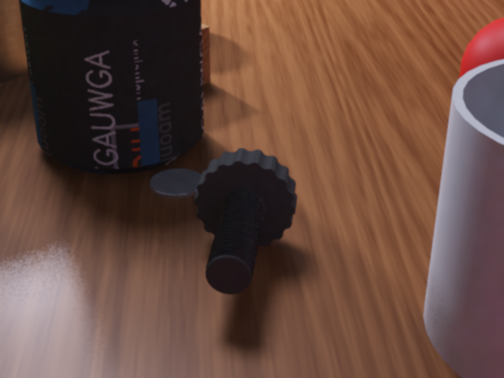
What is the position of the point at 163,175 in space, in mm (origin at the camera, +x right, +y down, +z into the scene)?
(-39, -6, 372)

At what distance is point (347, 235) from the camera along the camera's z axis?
1.093 feet

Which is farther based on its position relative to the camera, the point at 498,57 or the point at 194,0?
the point at 498,57

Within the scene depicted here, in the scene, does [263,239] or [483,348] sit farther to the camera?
[263,239]

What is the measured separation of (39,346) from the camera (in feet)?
0.898

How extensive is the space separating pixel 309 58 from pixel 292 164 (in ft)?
0.460

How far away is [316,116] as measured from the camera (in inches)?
17.05

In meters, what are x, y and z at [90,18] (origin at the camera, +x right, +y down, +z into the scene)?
(-0.065, -0.068, 0.336)

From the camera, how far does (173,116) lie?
0.370 m

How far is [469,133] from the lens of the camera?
0.234 metres

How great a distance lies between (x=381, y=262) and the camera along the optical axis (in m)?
0.317

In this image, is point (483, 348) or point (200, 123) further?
point (200, 123)

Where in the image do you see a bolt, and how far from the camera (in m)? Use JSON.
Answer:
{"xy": [242, 212], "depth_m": 0.297}

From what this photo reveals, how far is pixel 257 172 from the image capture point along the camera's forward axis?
307 mm

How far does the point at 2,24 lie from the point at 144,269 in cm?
20.8

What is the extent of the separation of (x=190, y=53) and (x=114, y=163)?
5.8 centimetres

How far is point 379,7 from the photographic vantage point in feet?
1.965

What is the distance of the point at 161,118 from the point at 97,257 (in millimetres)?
76
